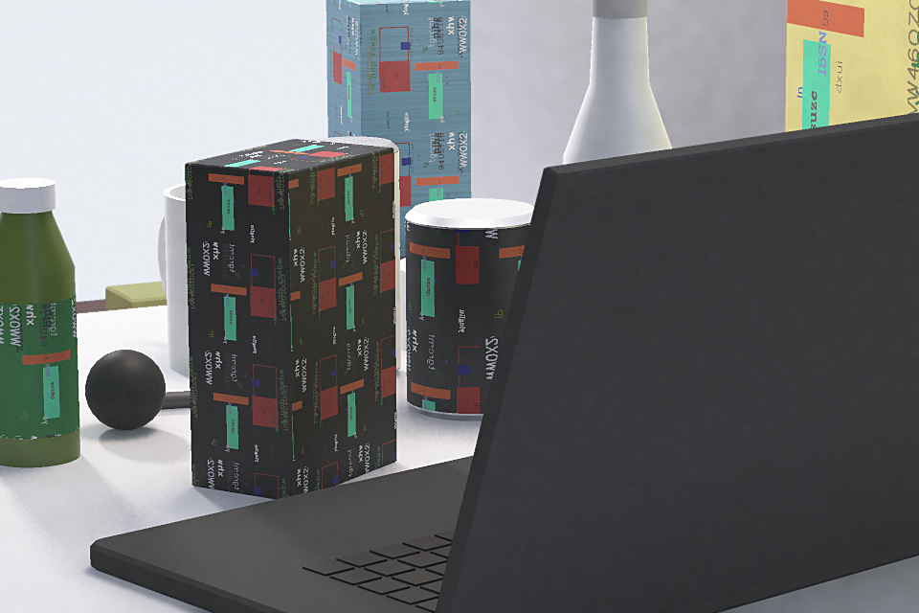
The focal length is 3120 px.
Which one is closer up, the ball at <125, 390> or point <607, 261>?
point <607, 261>
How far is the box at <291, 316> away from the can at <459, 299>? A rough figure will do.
0.2 meters
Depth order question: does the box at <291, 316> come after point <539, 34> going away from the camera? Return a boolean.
false
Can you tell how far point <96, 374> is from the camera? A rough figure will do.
1.6 meters
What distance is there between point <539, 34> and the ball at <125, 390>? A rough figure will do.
5.5 meters
